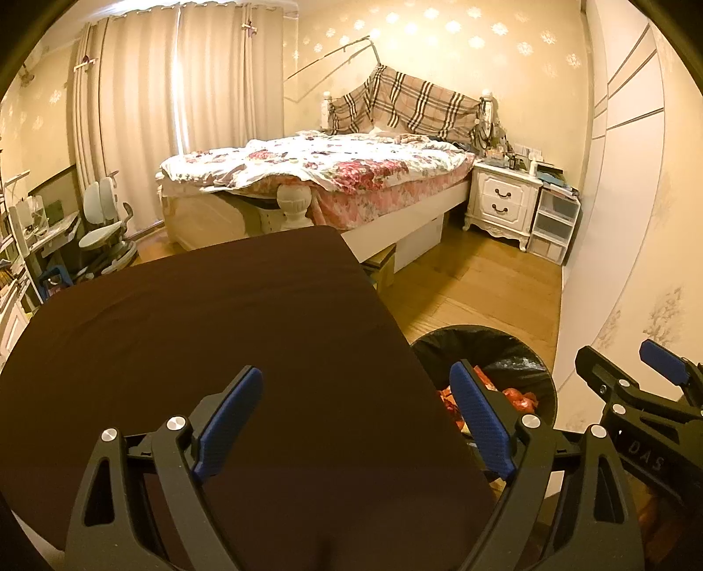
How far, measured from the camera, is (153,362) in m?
0.230

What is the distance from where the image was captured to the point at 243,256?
410 mm

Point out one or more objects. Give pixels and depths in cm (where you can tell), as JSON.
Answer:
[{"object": "white nightstand", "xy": [501, 202], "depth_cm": 164.4}, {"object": "table", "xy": [220, 330], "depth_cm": 27.5}, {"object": "desk chair", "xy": [106, 229]}, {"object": "bin", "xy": [483, 343], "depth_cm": 43.6}, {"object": "bed", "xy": [334, 176], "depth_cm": 75.6}]

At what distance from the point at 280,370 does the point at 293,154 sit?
97.2 centimetres

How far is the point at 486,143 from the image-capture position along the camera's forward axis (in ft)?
5.716

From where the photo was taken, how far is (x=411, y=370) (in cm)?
23.0

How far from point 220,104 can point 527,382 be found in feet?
10.745

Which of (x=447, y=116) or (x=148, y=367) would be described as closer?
(x=148, y=367)

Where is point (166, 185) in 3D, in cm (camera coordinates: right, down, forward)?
(-129.2, -76.5, 142.0)

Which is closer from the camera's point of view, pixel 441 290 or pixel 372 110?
pixel 441 290

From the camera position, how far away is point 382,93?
2.035m

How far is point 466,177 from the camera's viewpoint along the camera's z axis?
1.674m

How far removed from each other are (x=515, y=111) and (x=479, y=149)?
51.1 centimetres

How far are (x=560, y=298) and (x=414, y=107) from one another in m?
1.940

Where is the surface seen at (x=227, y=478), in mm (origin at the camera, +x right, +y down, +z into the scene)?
(-92, 133, 147)

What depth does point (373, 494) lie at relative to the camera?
0.475ft

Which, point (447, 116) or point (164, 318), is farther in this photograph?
point (447, 116)

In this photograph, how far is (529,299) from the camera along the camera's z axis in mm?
1259
